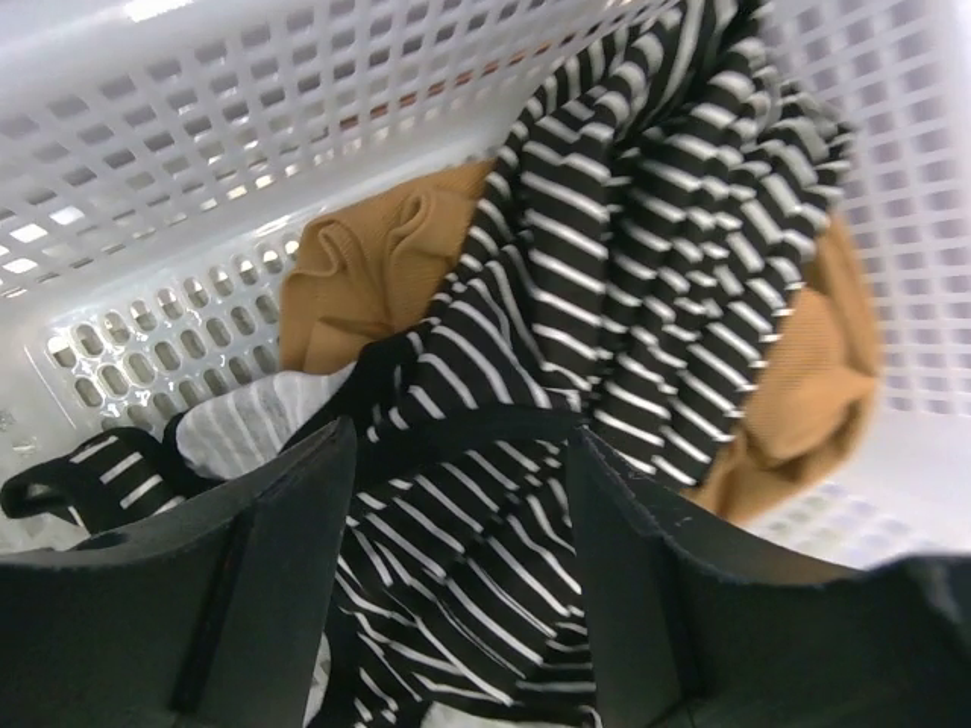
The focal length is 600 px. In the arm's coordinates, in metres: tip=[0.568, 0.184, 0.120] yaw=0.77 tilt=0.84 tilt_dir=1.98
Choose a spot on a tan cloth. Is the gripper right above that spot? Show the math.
Tan cloth: pixel (375, 258)
Spot straight below the gripper: (440, 424)
Error right in the image ≈ -0.009 m
Error up in the image ≈ 0.049 m
Image right, in the arm's axes = (cos(yaw), sin(yaw)) = (cos(0.77), sin(0.77)) = (0.718, 0.696)
Image up, in the arm's axes = (-sin(yaw), cos(yaw)) = (-0.696, 0.718)
Move = error right · image right + error up · image up = -0.009 · (0.718, 0.696) + 0.049 · (-0.696, 0.718) = (-0.041, 0.029) m
Goal = tip + move = (0.568, 0.184) + (-0.041, 0.029) = (0.527, 0.213) m
Distance to move = √((-0.041)² + 0.029²) = 0.050 m
Lined up (within 0.02 m)? 0.050 ≥ 0.02, so no
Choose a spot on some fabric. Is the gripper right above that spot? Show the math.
Fabric: pixel (119, 478)
Spot straight below the gripper: (440, 424)
Error right in the image ≈ -0.089 m
Error up in the image ≈ -0.020 m
Image right, in the arm's axes = (cos(yaw), sin(yaw)) = (cos(0.77), sin(0.77)) = (0.718, 0.696)
Image up, in the arm's axes = (-sin(yaw), cos(yaw)) = (-0.696, 0.718)
Move = error right · image right + error up · image up = -0.089 · (0.718, 0.696) + (-0.020) · (-0.696, 0.718) = (-0.050, -0.076) m
Goal = tip + move = (0.568, 0.184) + (-0.050, -0.076) = (0.518, 0.108) m
Distance to move = √((-0.050)² + (-0.076)²) = 0.091 m
Lined up (within 0.02 m)? 0.091 ≥ 0.02, so no
